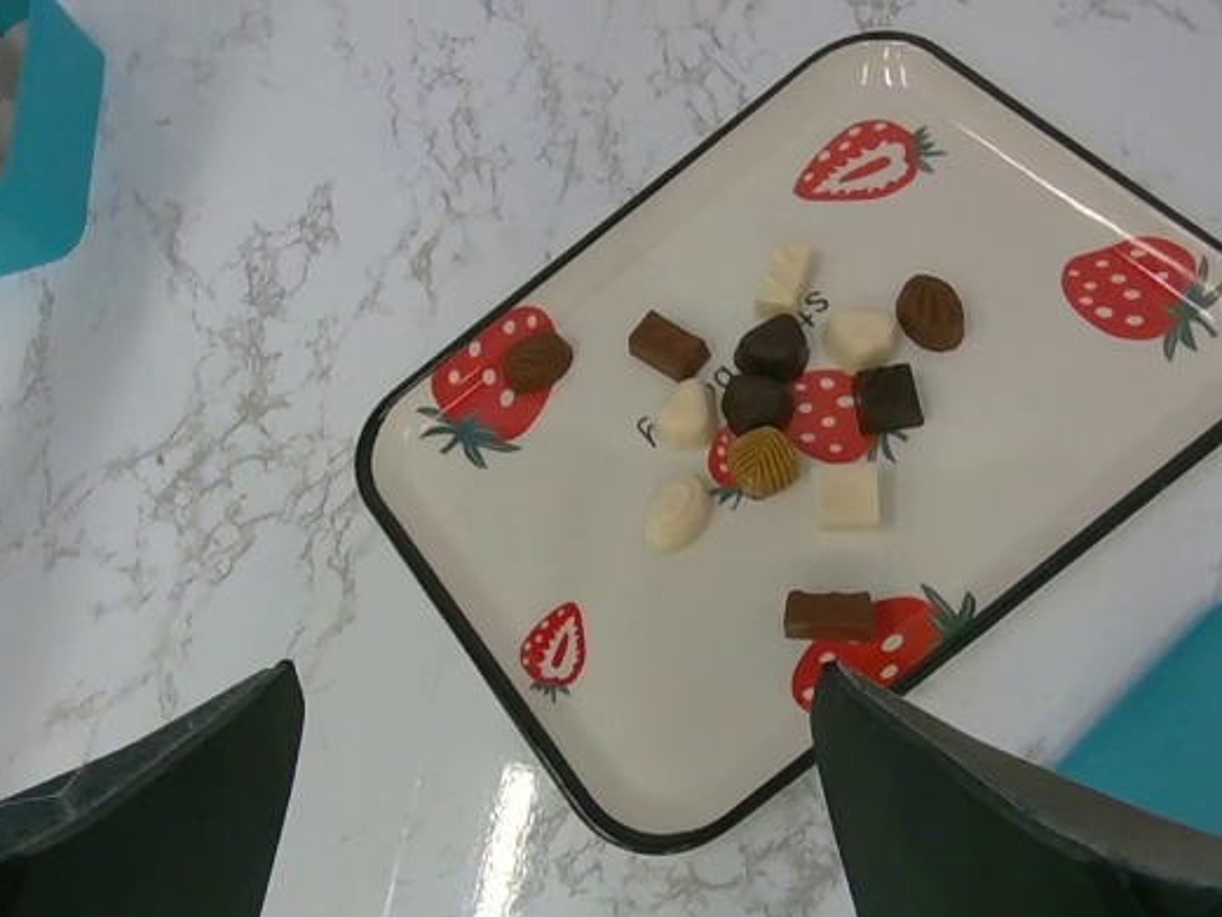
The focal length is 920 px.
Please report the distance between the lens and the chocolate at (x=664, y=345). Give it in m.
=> The depth is 0.430 m.
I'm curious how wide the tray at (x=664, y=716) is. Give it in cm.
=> I'd put it at 35.3 cm.
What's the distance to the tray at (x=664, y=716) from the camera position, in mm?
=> Approximately 391 mm.
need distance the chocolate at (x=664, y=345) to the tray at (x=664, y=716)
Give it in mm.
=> About 172 mm apart.
